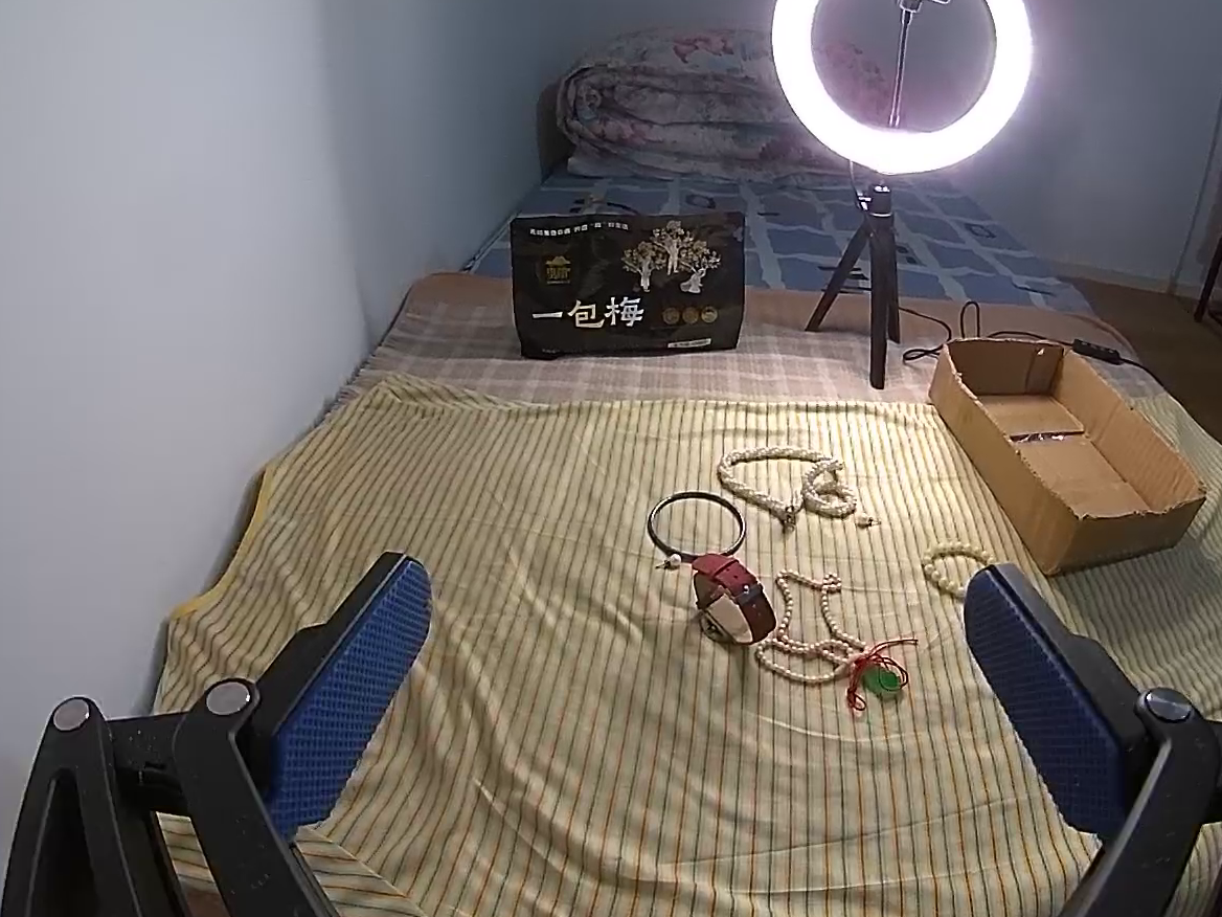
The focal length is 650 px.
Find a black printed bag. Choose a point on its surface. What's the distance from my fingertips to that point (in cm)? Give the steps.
Where the fingertips would meet: pixel (689, 548), depth: about 13.1 cm
Black printed bag: pixel (630, 285), depth: about 64.1 cm
Ahead = object depth - fingertip depth = 64.1 - 13.1 = 51.0 cm
Right of the fingertips: about -6.1 cm
Down from the fingertips: about -12.9 cm
Distance = sqrt(ahead^2 + right^2 + down^2) = sqrt(51.0^2 + (-6.1)^2 + (-12.9)^2) = 53.0 cm
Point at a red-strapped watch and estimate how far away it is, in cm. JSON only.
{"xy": [732, 609], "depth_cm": 35.8}
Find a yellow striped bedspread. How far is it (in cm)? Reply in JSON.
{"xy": [534, 745], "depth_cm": 30.7}
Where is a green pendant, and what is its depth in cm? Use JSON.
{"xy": [883, 680], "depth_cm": 35.1}
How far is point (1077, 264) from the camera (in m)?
1.943
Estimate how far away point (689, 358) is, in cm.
66.9
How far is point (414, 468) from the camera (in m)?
0.483
